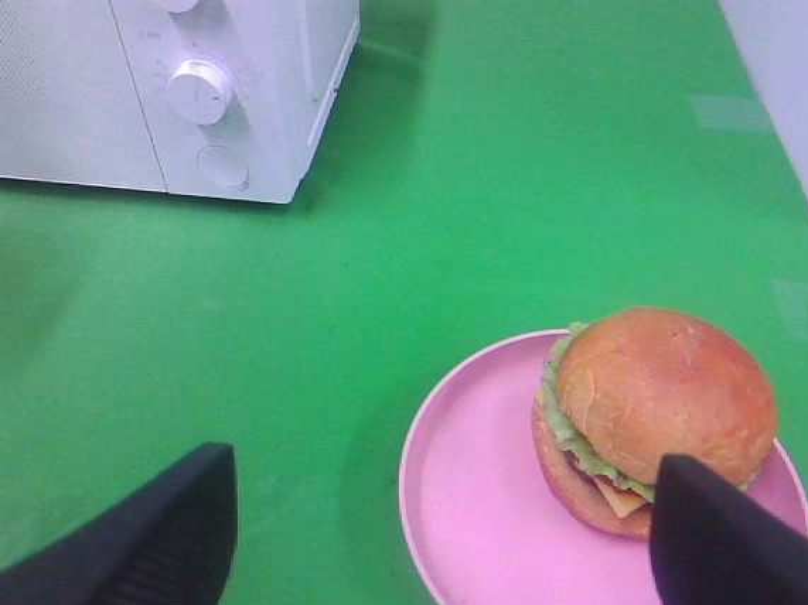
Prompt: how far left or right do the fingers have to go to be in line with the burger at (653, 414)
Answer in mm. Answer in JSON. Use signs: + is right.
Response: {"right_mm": 91}

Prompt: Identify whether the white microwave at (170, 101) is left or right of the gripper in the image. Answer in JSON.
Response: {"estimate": "left"}

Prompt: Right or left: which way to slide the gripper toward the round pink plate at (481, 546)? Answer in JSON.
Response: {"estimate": "right"}

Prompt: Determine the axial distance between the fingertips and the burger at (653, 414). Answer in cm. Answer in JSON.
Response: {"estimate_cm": 17.2}

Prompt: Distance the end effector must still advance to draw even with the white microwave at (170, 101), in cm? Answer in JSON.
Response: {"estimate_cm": 36.0}

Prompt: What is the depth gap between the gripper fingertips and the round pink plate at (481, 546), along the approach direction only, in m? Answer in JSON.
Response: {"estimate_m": 0.197}

